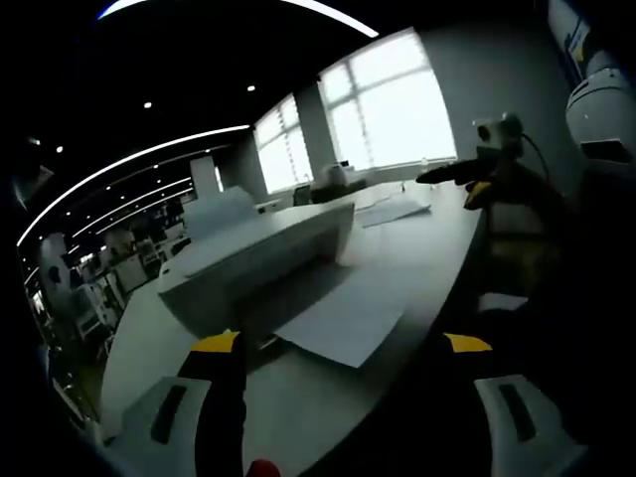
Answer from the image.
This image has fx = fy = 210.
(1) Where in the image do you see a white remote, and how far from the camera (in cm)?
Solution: Not in the image
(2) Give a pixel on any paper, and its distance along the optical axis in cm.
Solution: (343, 318), 26.2 centimetres
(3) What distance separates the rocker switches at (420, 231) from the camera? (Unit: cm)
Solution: Not in this picture
